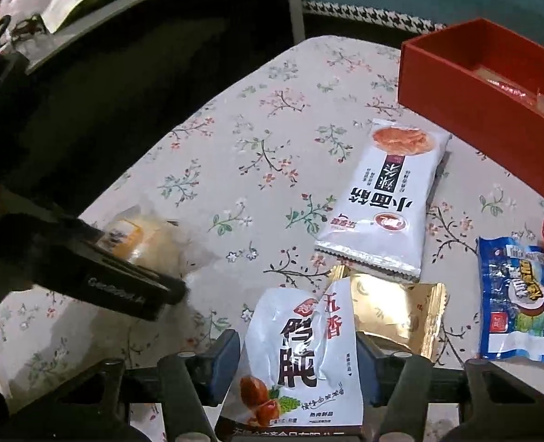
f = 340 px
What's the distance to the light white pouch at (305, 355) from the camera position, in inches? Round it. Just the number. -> 5
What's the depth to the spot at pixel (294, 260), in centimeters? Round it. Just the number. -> 24
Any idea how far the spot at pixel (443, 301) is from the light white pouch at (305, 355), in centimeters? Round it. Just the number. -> 12
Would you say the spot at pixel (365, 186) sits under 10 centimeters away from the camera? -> no
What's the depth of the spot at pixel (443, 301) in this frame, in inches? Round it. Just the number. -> 8
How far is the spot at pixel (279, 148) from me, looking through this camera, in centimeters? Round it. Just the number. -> 31
